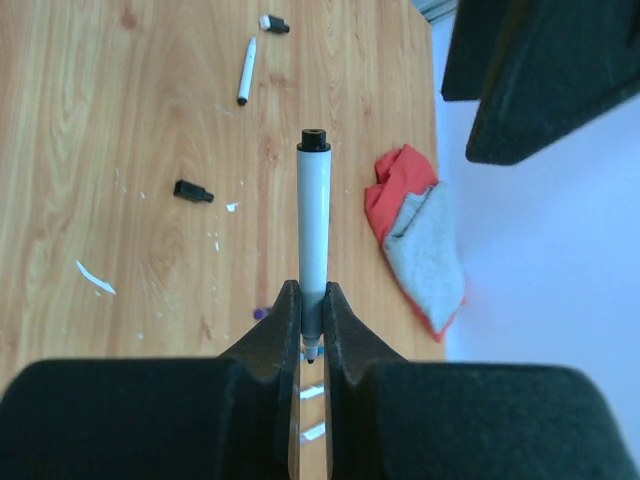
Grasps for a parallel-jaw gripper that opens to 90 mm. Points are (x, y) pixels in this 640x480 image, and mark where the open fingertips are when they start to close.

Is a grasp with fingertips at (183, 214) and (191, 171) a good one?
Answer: Yes

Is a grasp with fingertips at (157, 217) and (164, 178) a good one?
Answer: No

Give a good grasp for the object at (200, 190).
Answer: [[190, 213], [195, 176]]

